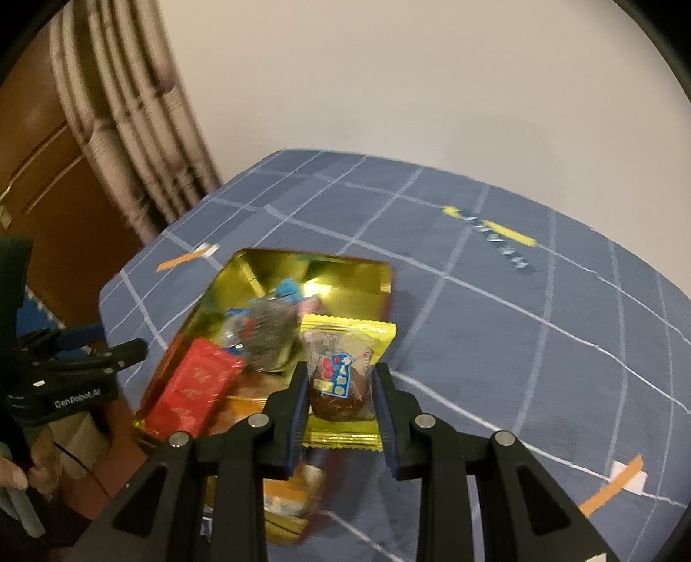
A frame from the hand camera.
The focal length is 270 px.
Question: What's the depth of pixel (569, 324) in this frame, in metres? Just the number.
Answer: 0.208

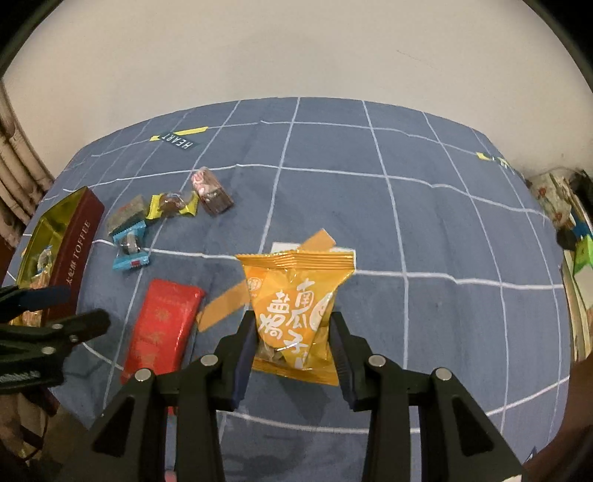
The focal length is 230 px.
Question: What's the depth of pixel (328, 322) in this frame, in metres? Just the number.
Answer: 0.108

